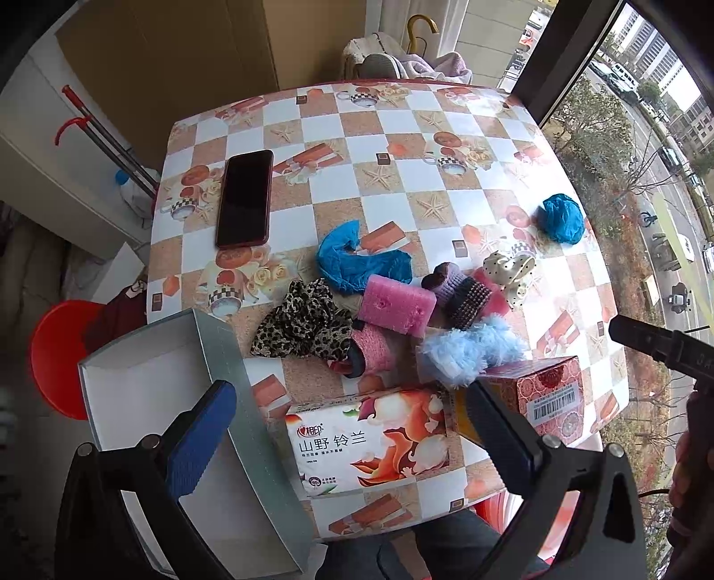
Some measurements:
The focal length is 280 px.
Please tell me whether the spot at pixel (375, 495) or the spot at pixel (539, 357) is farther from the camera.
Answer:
spot at pixel (539, 357)
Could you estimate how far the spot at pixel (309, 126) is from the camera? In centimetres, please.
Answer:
38.6
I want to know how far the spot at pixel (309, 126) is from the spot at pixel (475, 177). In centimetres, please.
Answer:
28.4
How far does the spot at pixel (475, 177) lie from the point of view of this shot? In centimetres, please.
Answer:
37.6
